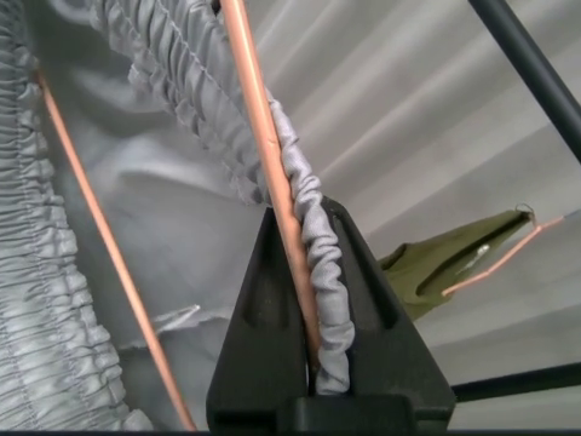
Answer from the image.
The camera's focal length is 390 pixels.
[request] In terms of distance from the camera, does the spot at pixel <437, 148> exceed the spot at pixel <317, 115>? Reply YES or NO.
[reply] NO.
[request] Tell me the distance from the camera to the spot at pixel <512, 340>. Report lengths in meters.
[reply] 1.014
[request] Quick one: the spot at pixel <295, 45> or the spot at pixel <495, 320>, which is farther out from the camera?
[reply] spot at pixel <295, 45>
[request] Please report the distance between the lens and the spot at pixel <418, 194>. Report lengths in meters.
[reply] 1.140
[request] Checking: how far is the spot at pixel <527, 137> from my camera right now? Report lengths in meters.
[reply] 0.933
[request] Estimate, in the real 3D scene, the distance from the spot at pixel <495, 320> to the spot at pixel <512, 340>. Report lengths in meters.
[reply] 0.061
